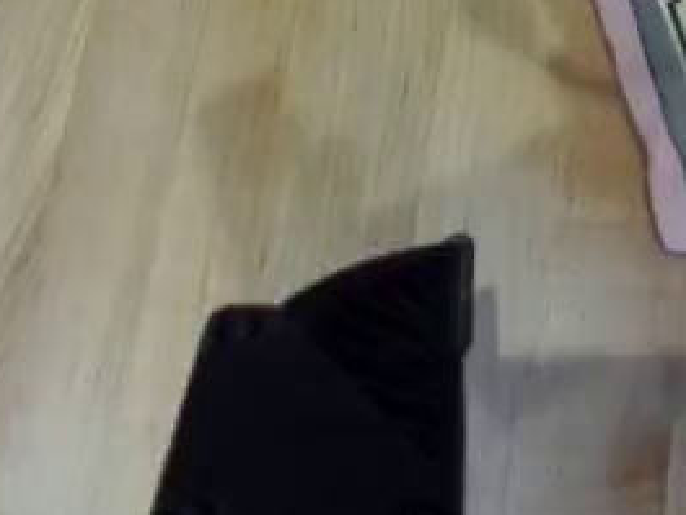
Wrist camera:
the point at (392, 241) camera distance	323 millimetres.
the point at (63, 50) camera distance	373 millimetres.
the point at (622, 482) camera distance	288 millimetres.
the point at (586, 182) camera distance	309 millimetres.
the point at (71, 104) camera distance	367 millimetres.
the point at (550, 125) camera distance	316 millimetres.
